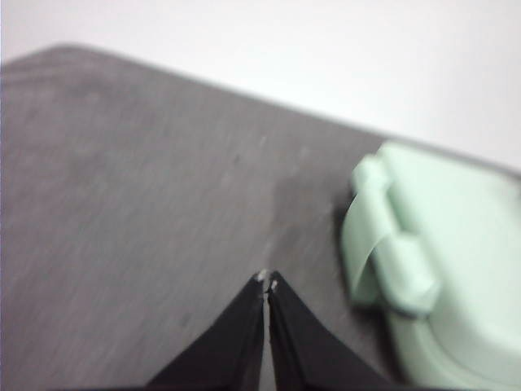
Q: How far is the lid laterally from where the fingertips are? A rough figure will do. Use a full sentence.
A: The left/right displacement of the lid relative to the tool tip is 12 centimeters to the right.
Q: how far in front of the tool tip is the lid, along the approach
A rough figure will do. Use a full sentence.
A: The axial distance from the jaws to the lid is 15 centimeters.
